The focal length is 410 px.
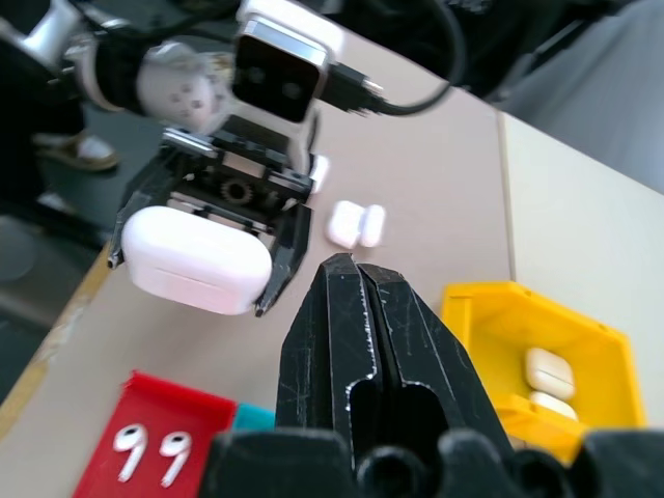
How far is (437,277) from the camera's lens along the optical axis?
1.370ft

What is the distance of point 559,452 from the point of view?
359 mm

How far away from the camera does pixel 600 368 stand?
1.273ft

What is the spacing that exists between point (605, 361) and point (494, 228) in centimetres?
18.2

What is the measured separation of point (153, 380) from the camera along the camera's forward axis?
258 mm

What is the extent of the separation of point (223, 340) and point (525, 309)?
0.270 meters

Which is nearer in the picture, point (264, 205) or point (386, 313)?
point (386, 313)

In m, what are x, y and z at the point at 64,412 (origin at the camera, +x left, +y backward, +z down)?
(0.165, -0.256, 0.103)

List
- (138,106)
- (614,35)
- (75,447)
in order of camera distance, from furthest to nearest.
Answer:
(614,35) > (138,106) > (75,447)

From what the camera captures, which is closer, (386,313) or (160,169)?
(386,313)

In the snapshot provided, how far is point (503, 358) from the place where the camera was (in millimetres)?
398

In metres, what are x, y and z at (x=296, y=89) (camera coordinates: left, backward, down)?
(0.014, -0.188, -0.073)

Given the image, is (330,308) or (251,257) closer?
(330,308)

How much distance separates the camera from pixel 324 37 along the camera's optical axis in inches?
7.12

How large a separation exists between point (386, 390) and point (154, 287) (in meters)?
0.104

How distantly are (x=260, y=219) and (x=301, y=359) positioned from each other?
0.501 feet

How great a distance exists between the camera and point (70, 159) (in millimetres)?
1058

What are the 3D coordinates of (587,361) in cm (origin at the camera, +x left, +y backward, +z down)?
(-25.5, -39.9, 11.1)

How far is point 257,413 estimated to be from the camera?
0.273m

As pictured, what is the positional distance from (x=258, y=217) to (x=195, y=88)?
12.6 centimetres

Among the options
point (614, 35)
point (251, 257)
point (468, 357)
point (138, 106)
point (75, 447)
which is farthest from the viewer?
point (614, 35)

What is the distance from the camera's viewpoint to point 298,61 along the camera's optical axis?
174 millimetres

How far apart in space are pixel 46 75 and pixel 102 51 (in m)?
0.049
